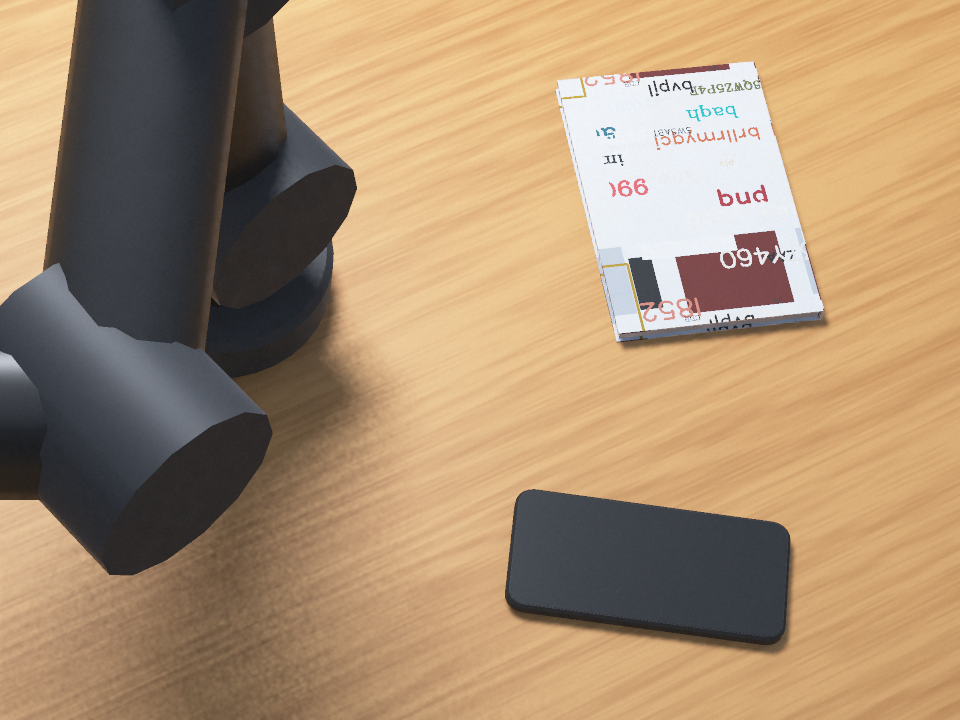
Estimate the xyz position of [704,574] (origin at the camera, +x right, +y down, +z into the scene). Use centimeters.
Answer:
(12.0, 11.5, 174.5)

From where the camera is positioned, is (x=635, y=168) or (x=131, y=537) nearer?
(x=131, y=537)

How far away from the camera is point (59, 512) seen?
1.44 m

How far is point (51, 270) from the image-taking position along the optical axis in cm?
144.5

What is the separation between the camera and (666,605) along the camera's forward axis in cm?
173.3

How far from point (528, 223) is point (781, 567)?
0.26 meters

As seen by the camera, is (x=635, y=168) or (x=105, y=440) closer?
(x=105, y=440)

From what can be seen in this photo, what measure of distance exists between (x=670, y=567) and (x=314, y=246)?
10.08 inches

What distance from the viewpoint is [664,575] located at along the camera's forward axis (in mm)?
1742

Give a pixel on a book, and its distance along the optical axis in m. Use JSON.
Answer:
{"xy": [687, 201], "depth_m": 1.868}

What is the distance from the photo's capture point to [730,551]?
1.75 meters

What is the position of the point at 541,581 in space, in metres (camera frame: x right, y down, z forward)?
(0.033, 0.118, 1.733)

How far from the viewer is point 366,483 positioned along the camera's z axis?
1.76 metres

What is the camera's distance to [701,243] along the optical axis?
6.081ft

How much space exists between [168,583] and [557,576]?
0.675 ft

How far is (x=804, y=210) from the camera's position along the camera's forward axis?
1884 mm

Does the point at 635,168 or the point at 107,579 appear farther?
the point at 635,168

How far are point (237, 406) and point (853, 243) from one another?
55.7cm
